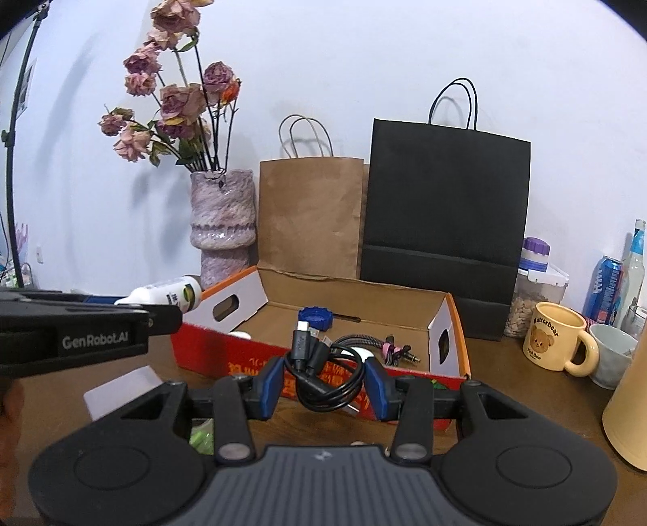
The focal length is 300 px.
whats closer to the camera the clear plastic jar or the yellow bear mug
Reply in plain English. The yellow bear mug sits closer.
